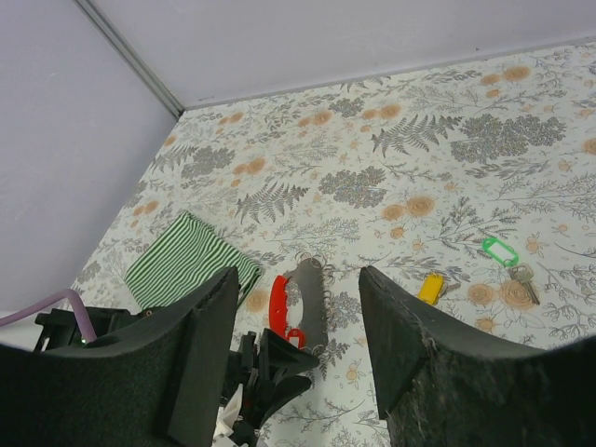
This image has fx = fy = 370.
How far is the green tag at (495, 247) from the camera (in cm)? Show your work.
Real size ≈ 4.7 cm
Edges: (484, 239), (516, 263)
Size in pixels = √((516 - 484)² + (263 - 239)²) = 40 px
Depth = focal length · real size / size in pixels = 370 · 4.7 / 40 = 43.5 cm
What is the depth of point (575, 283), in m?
0.403
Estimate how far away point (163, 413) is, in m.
0.072
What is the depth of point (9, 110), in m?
0.755
